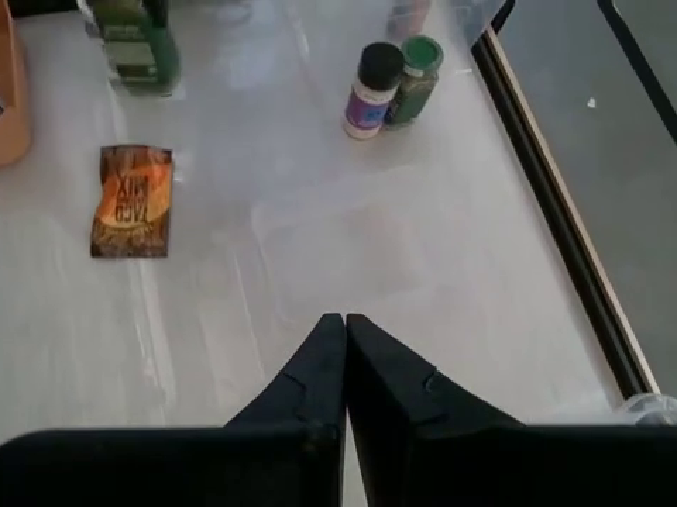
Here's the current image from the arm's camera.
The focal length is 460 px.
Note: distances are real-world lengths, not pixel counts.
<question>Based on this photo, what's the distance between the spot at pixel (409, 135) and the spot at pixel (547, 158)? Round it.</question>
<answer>0.17 meters.</answer>
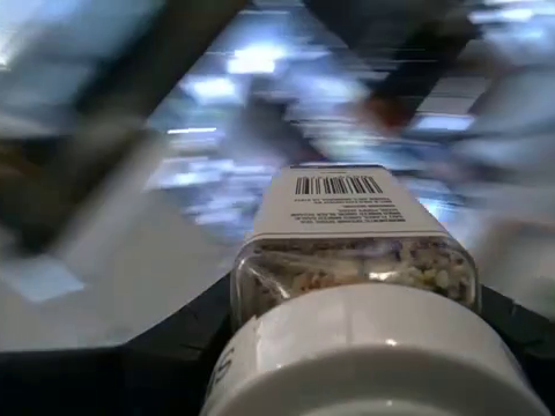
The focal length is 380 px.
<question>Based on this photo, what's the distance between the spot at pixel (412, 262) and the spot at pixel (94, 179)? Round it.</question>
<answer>2.67 meters.</answer>
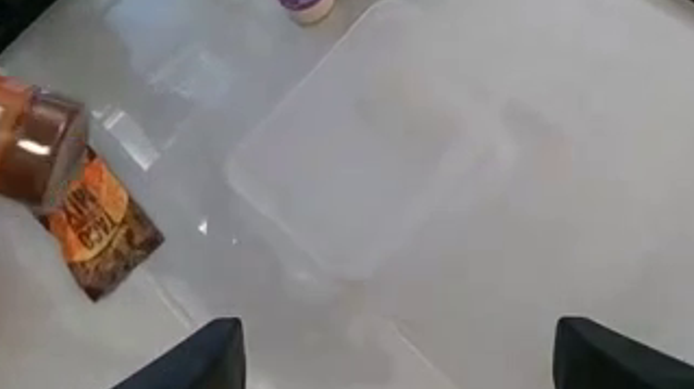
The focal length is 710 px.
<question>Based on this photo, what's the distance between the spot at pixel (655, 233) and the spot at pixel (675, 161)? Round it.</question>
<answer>0.06 meters.</answer>
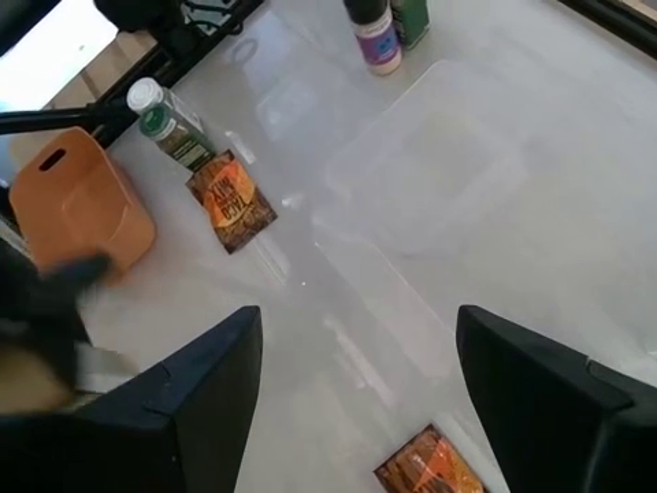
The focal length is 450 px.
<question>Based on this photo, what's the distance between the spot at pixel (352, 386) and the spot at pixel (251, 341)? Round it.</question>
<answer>0.40 meters.</answer>
